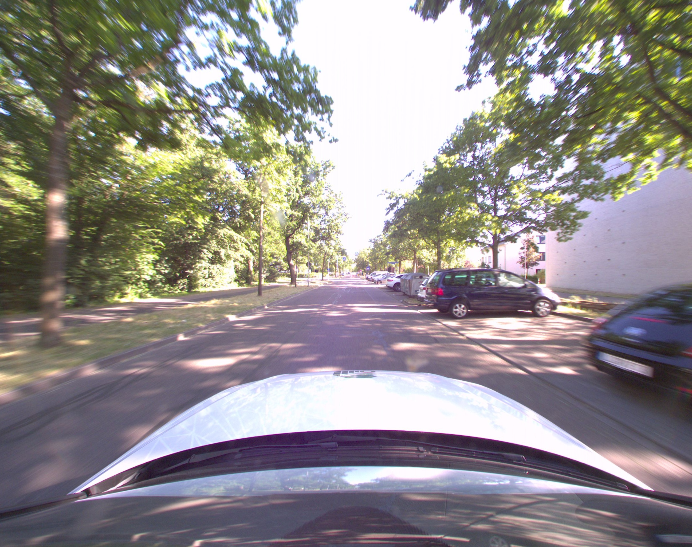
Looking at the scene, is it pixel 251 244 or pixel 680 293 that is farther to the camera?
pixel 251 244

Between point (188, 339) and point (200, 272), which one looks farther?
point (200, 272)

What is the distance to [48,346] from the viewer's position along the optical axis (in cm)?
523

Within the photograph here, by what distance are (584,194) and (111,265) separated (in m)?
24.6

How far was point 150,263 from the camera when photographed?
1570 centimetres

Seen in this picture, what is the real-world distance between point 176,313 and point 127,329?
2.85m

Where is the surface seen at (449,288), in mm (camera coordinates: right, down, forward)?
(3442, 581, 8994)

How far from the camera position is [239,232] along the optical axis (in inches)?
1004

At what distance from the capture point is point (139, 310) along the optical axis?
418 inches

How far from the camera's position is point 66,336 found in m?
5.51

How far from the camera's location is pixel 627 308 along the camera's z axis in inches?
135

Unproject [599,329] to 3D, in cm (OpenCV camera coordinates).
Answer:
(332, 76, 346)

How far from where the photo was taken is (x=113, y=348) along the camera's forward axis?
5.44 metres

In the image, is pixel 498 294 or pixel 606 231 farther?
pixel 606 231

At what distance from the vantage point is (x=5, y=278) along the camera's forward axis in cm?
1032

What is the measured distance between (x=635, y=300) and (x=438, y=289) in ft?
18.3

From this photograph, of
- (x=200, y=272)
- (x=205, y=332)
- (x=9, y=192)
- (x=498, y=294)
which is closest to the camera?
(x=205, y=332)

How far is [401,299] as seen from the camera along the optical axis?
1555 centimetres

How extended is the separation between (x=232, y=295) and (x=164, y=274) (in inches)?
302

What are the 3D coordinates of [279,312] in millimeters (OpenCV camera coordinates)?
(-3072, 1709, 11199)

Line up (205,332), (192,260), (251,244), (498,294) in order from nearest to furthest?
(205,332), (498,294), (192,260), (251,244)

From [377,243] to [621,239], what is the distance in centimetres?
3451

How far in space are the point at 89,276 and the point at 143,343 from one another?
28.3ft
